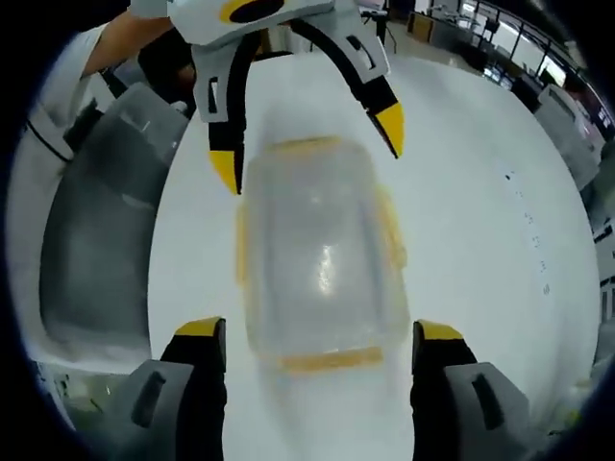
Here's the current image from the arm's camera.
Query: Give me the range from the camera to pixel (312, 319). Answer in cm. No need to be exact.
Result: approximately 18 cm
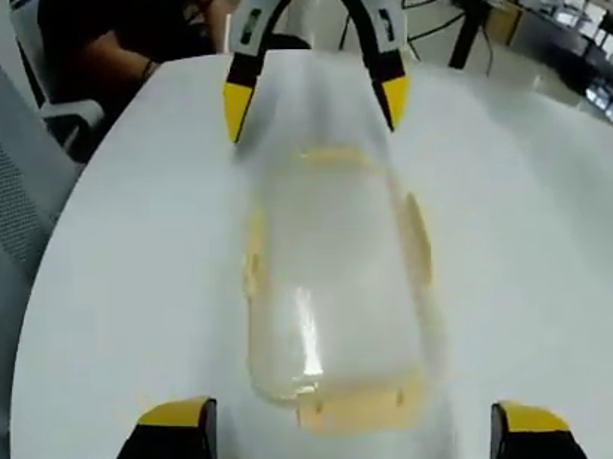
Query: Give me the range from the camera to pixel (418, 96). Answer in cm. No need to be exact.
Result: approximately 35 cm
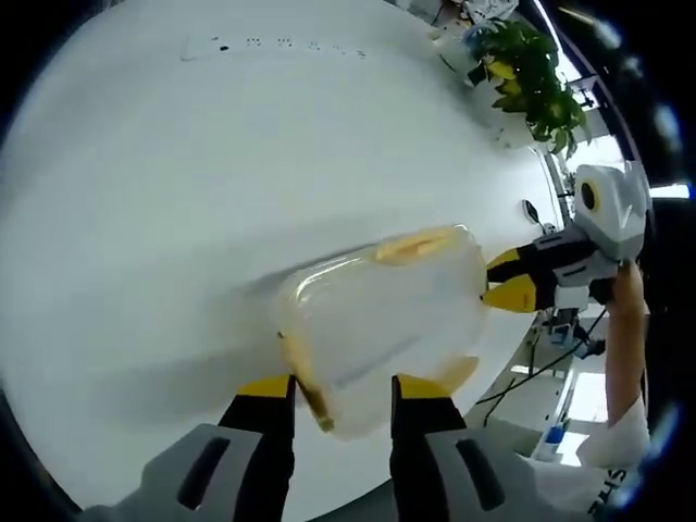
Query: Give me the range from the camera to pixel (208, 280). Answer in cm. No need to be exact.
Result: approximately 15 cm
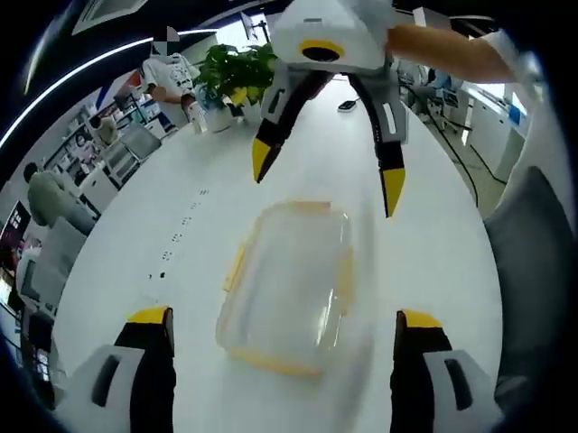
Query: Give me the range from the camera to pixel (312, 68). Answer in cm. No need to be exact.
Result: approximately 11 cm
